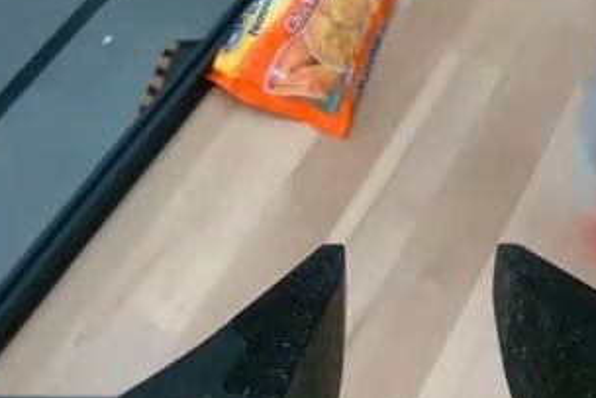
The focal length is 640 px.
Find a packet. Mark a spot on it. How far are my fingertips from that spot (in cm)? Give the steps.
Where the fingertips would meet: pixel (417, 268), depth ≈ 11.0 cm
Packet: pixel (295, 61), depth ≈ 43.4 cm
Ahead = object depth - fingertip depth = 43.4 - 11.0 = 32.4 cm
Right of the fingertips ≈ -5.4 cm
Down from the fingertips ≈ -8.4 cm
Distance = sqrt(ahead^2 + right^2 + down^2) = sqrt(32.4^2 + (-5.4)^2 + (-8.4)^2) = 33.9 cm
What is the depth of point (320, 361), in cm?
7.8
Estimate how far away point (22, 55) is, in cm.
180.3
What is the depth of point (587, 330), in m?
0.07
